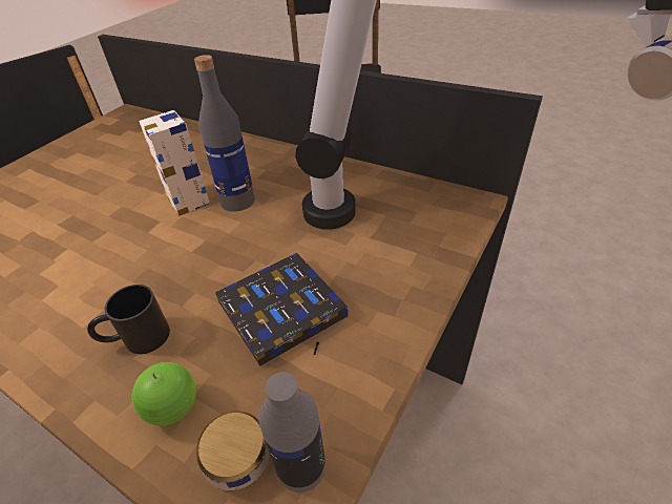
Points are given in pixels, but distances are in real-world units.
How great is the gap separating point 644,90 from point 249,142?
0.835 metres

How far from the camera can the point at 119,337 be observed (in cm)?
65.6

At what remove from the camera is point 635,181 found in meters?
2.116

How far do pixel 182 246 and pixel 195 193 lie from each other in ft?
0.422

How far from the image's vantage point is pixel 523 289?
65.31 inches

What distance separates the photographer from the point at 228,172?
85.1 centimetres

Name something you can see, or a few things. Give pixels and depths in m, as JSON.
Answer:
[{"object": "box", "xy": [175, 161], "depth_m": 0.842}, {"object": "bottle", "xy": [292, 434], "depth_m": 0.421}, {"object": "mug", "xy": [138, 328], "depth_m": 0.621}]

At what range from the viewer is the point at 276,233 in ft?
2.808

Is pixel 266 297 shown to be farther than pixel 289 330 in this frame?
Yes

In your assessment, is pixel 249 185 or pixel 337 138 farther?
pixel 249 185

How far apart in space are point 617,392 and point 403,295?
1.012 metres

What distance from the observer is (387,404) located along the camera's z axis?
0.586 metres

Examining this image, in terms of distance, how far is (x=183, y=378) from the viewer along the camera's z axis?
55.5 cm

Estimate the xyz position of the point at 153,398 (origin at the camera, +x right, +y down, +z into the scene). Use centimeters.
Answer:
(-22.6, 18.0, 52.9)

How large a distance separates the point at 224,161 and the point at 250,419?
0.494 metres

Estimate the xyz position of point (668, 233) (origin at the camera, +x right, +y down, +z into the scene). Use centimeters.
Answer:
(132.4, -7.4, 184.4)

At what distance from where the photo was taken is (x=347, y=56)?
2.111 ft

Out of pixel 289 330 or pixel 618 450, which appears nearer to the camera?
pixel 289 330
